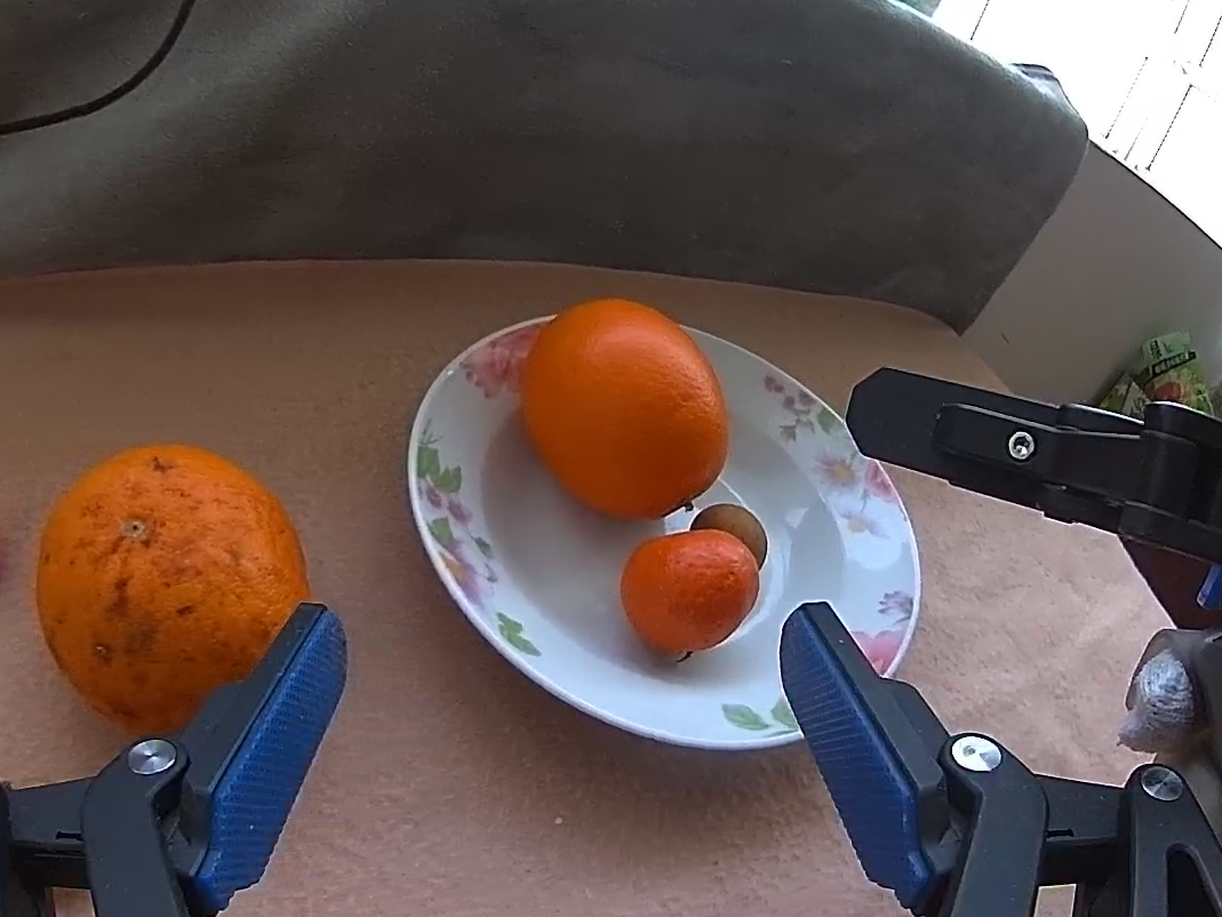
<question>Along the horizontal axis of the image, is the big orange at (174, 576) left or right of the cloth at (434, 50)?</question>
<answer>Left.</answer>
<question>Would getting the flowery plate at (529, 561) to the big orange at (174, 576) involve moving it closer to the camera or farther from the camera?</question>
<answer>Closer.</answer>
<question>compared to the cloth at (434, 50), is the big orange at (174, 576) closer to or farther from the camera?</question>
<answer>Closer.</answer>
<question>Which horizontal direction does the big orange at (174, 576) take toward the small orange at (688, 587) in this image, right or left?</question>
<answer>Right.</answer>
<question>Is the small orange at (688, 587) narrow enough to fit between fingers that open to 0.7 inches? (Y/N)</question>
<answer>N.</answer>
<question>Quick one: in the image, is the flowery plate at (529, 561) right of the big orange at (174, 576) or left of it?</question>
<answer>Right.</answer>
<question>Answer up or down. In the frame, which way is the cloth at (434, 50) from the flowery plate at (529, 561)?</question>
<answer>Up.</answer>
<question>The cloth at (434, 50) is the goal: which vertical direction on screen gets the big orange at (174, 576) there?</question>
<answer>Up.</answer>
